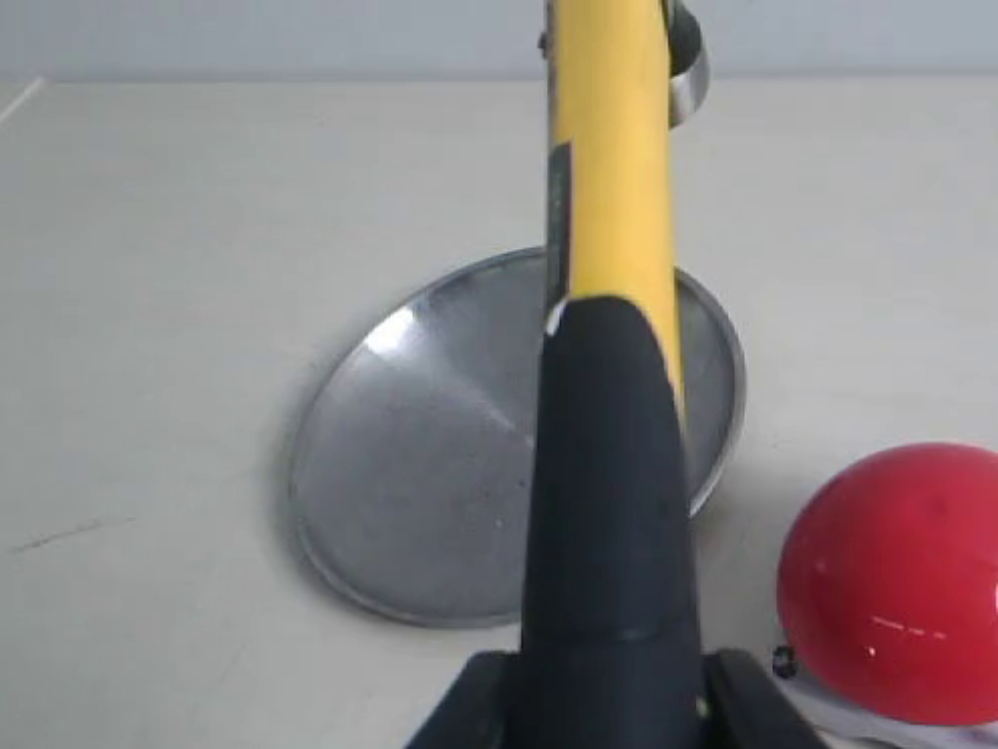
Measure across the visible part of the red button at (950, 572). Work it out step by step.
Real size ~ 8.0 cm
Endpoints: (901, 720), (991, 452)
Size in pixels = sqrt((991 - 901)**2 + (720 - 452)**2) = 283 px
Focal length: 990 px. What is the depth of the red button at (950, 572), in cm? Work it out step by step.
Depth = focal length * real size / size in pixels = 990 * 8.0 / 283 = 28.0 cm
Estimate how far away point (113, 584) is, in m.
0.45
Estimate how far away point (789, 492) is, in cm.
37.8
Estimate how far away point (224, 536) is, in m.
0.45
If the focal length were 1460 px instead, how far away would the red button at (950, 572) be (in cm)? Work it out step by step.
Depth = focal length * real size / size in pixels = 1460 * 8.0 / 283 = 41.3 cm
